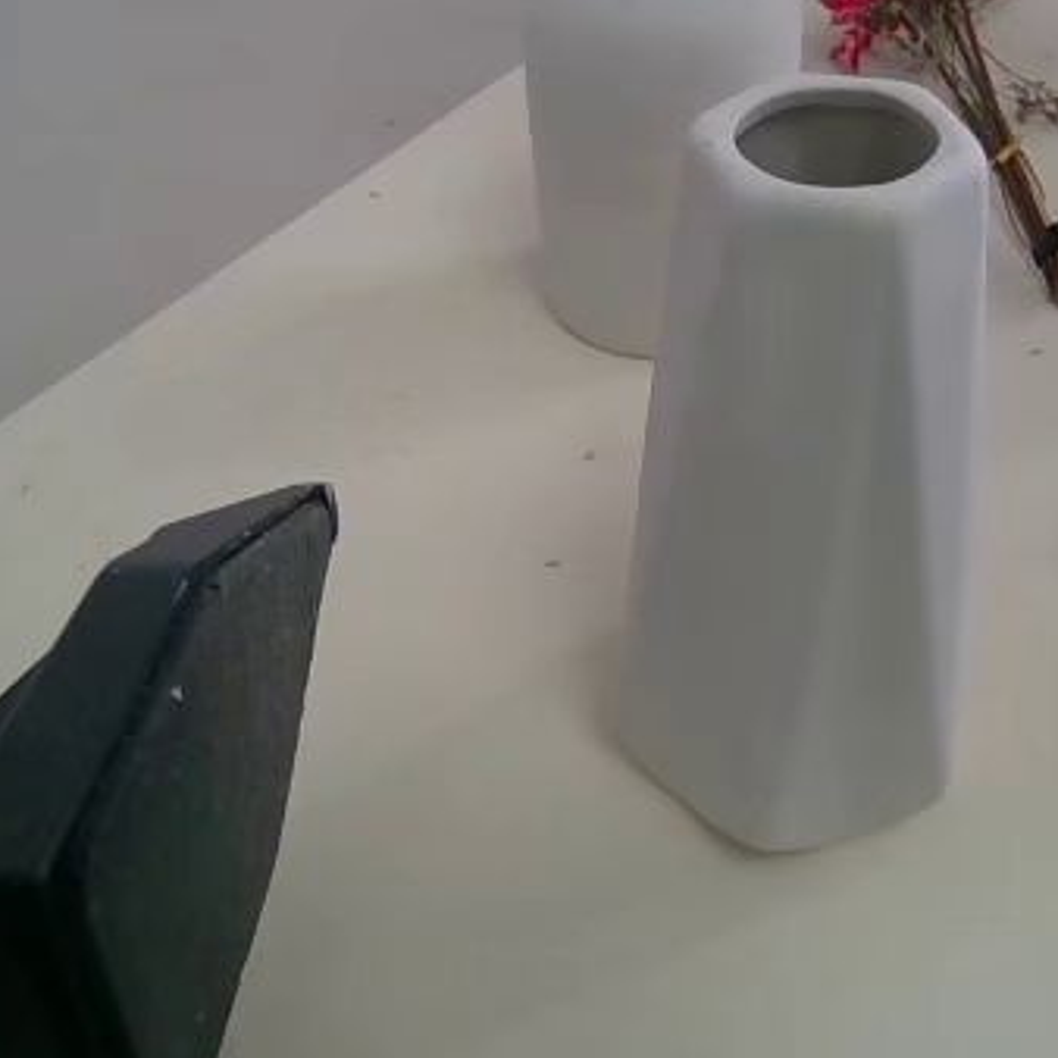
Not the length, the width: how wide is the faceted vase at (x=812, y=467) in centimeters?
Somewhere near 5.5 centimeters.
